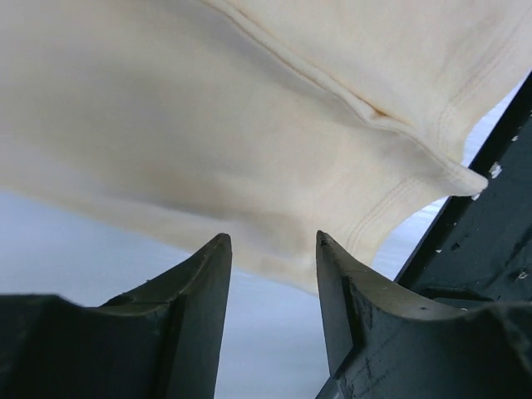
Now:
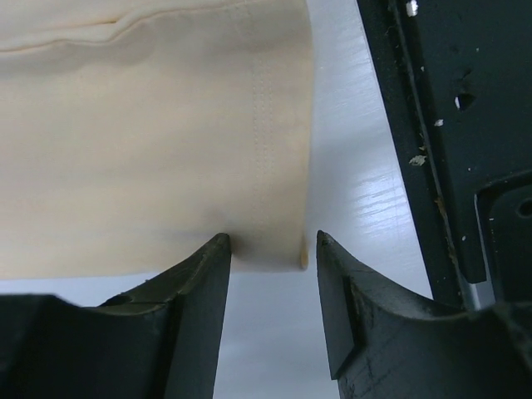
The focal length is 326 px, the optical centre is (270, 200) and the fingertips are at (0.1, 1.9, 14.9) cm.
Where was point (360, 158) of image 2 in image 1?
[392, 248]
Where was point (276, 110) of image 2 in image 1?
[391, 208]
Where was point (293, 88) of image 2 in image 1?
[410, 203]
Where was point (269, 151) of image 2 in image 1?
[368, 225]
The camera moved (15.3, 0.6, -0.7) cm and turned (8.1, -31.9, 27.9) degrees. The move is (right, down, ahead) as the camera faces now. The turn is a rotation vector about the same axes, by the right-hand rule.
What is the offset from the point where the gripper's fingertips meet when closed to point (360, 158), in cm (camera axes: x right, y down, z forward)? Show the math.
Same point in image 1: (392, 248)
Lens distortion: small
With the camera's turn undone = (392, 248) rotated by (-8.1, 31.9, -27.9) degrees = (724, 173)
Parallax in x = 724 − 360 = 364 px
Pixels from centre = 724 − 270 = 454 px
Depth = (focal length × move right − pixels from centre × move ahead) ÷ parallax = (326 × 15.3 − 454 × (-0.7)) ÷ 364 = (4987.8 − (-317.8)) ÷ 364 = 5305.6 ÷ 364 = 14.6 cm
Right of the camera = (x − centre x) × depth ÷ focal length = (360 − 270) × 14.6 ÷ 326 = 4.0 cm
Down from the camera = (y − centre y) × depth ÷ focal length = (158 − 200) × 14.6 ÷ 326 = -1.9 cm
Offset = (right, down, depth) − fingertips = (4.0, -1.9, 14.6) − (0.1, 1.9, 14.9) = (3.9, -3.8, -0.3) cm
Is that point where the fingertips would close? no
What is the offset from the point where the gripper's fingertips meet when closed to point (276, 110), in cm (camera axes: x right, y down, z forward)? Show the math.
Same point in image 1: (391, 208)
Lens distortion: small
With the camera's turn undone = (391, 208) rotated by (-8.1, 31.9, -27.9) degrees = (676, 122)
Parallax in x = 676 − 276 = 400 px
Pixels from centre = 676 − 270 = 406 px
Depth = (focal length × move right − pixels from centre × move ahead) ÷ parallax = (326 × 15.3 − 406 × (-0.7)) ÷ 400 = (4987.8 − (-284.2)) ÷ 400 = 5272 ÷ 400 = 13.2 cm
Right of the camera = (x − centre x) × depth ÷ focal length = (276 − 270) × 13.2 ÷ 326 = 0.2 cm
Down from the camera = (y − centre y) × depth ÷ focal length = (110 − 200) × 13.2 ÷ 326 = -3.6 cm
Offset = (right, down, depth) − fingertips = (0.2, -3.6, 13.2) − (0.1, 1.9, 14.9) = (0.1, -5.5, -1.7) cm
Is that point where the fingertips would close? no
